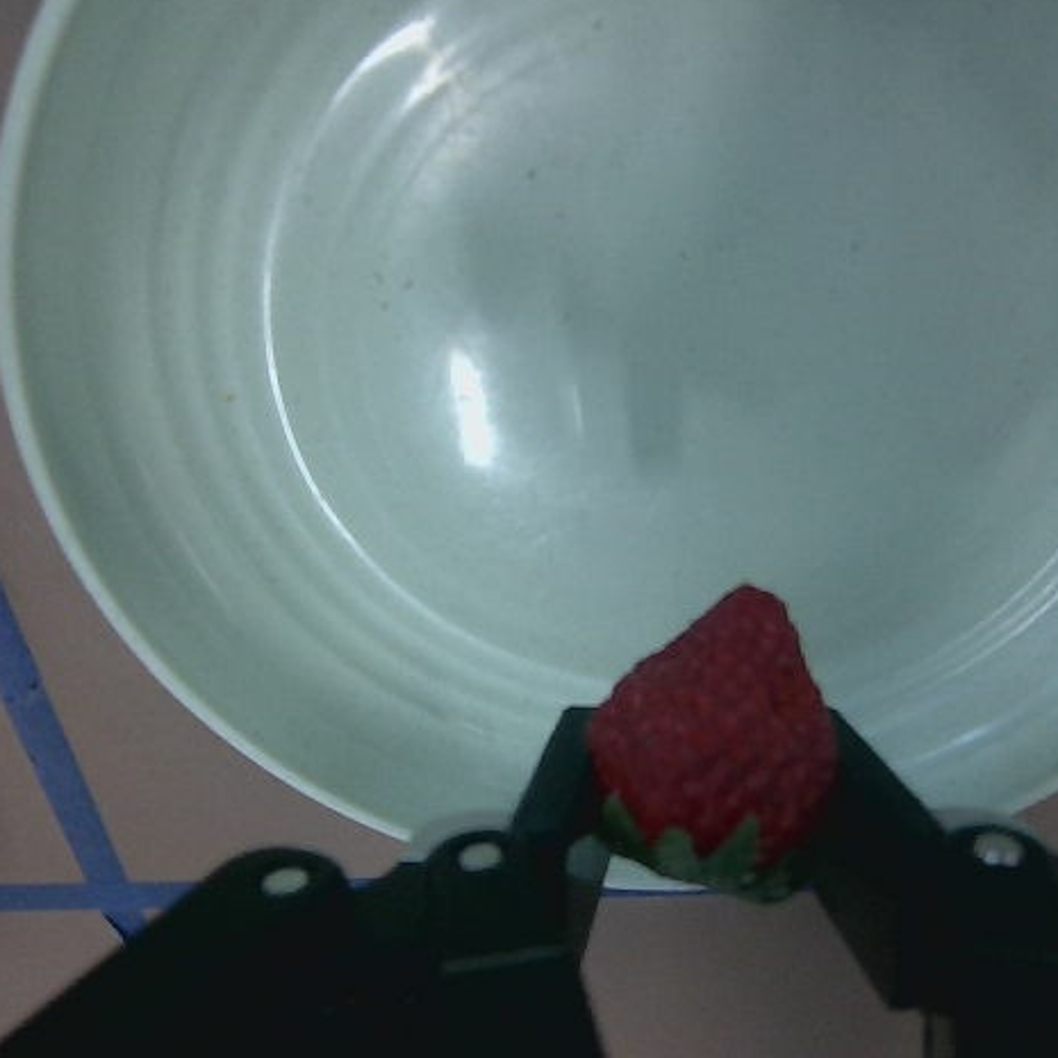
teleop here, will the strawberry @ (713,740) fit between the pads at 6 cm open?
yes
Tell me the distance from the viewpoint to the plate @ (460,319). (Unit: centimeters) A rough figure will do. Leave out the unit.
16
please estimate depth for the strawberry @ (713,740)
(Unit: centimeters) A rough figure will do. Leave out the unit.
13
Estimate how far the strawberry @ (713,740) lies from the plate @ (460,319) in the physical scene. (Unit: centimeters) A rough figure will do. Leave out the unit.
8
